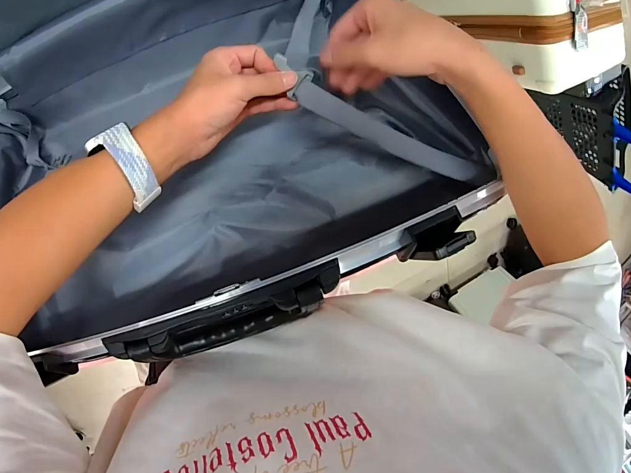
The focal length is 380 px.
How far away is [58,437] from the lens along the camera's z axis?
185mm

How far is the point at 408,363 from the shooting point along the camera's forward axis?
0.284m

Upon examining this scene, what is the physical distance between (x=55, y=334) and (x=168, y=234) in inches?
8.00

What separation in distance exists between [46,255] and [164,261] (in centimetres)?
22.7

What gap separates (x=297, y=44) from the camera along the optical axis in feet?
1.315

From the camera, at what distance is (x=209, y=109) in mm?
272

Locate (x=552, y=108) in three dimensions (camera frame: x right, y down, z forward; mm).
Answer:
(1127, -519, 1430)

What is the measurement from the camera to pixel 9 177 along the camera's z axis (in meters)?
0.418

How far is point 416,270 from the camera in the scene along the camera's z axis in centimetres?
185.5

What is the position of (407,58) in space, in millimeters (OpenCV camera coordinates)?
(71, -122, 244)

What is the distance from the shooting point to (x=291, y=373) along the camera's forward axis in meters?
0.299

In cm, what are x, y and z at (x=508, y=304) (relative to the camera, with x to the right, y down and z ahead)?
(16.7, 6.1, 29.1)

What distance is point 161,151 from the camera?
0.265 metres

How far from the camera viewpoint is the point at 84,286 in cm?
40.8
